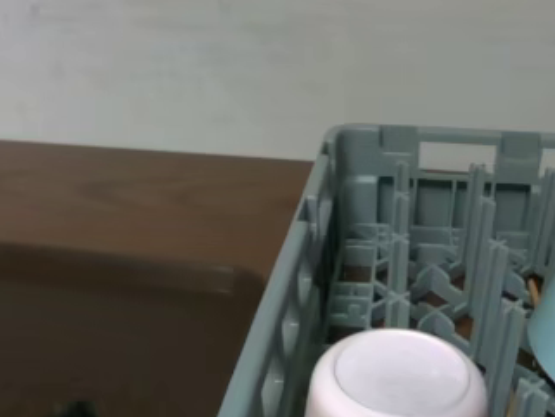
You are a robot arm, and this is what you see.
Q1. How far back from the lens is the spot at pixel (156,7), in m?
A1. 0.599m

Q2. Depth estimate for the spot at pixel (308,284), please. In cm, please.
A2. 30.8cm

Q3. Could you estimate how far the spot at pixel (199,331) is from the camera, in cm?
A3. 37.8cm

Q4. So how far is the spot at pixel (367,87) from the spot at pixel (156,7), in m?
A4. 0.226m

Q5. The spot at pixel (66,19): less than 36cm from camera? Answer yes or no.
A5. no

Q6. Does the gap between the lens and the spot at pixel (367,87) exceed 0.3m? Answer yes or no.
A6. yes

